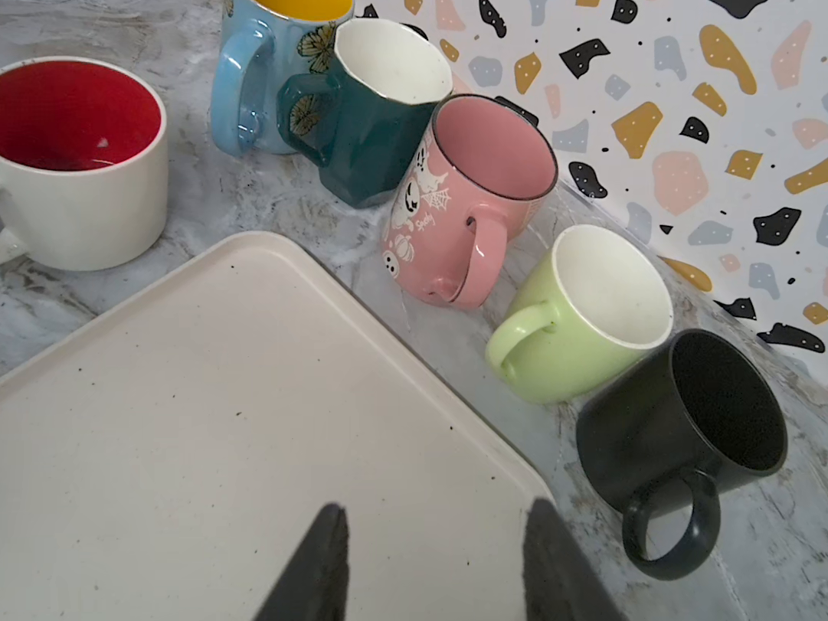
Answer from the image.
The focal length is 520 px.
> To bring the red mug @ (x=492, y=150) toward the black mug @ (x=686, y=427), should the gripper drag it leftward in the image?
no
> With the camera looking straight north, which compass direction, west or east, leads from the black mug @ (x=686, y=427) toward the red mug @ (x=492, y=150)?
west
